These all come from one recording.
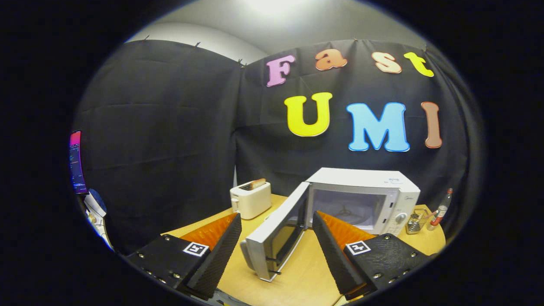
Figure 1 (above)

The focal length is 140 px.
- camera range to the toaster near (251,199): 57.4 cm
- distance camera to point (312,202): 43.8 cm
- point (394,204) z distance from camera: 27.8 cm
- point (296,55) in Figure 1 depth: 86.6 cm
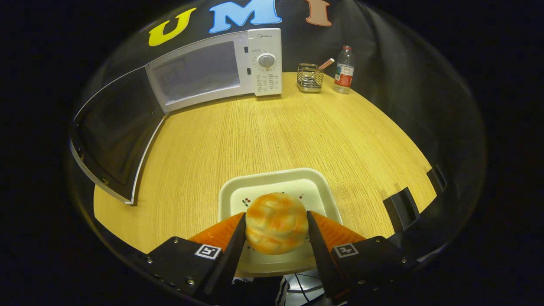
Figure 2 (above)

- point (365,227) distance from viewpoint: 14.2 cm
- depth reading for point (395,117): 44.2 cm
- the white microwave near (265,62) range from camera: 27.0 cm
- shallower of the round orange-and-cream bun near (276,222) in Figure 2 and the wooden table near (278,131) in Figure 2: the round orange-and-cream bun
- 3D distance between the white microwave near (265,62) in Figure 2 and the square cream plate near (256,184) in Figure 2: 30.4 cm
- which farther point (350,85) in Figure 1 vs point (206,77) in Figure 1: point (206,77) in Figure 1
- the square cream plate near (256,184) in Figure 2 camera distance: 20.2 cm
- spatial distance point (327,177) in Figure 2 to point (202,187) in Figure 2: 19.9 cm
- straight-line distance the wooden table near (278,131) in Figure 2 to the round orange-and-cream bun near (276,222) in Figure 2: 20.9 cm
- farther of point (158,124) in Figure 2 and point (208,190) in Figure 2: point (158,124) in Figure 2
